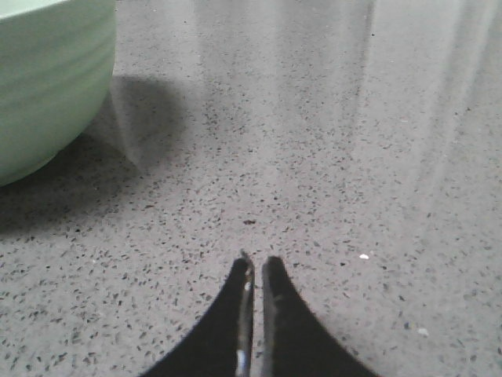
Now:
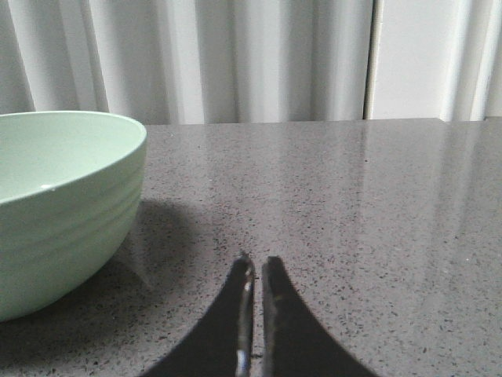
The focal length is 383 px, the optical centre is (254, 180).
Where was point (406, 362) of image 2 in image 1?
[408, 226]
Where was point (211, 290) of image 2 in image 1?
[201, 163]
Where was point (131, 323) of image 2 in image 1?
[114, 193]
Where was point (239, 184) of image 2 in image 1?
[231, 59]
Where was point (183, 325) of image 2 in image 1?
[171, 195]
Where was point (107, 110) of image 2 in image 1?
out of view
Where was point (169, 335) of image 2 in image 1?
[155, 204]
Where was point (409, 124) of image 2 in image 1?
out of view
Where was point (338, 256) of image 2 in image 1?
[339, 129]
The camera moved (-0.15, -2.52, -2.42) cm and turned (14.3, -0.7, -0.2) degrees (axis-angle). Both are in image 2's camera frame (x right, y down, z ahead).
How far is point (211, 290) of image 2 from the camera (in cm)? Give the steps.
In image 1: (201, 163)
Lens distortion: small
Without the rotation = (201, 163) rotated by (-14.3, 0.7, 0.2) degrees = (205, 259)
Parallax in y = 259 − 290 = -31 px
Pixels from centre = 259 − 180 = 79 px
Depth = (focal length × move down − pixels from centre × move ahead) ÷ parallax = (383 × (-2.52) − 79 × (-2.42)) ÷ (-31) = (-965.16 − (-191.18)) ÷ (-31) = -773.98 ÷ (-31) = 25.0 cm
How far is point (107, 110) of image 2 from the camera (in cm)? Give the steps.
In image 1: out of view, so can't triangulate
Depth by eye ≈ 69.4 cm
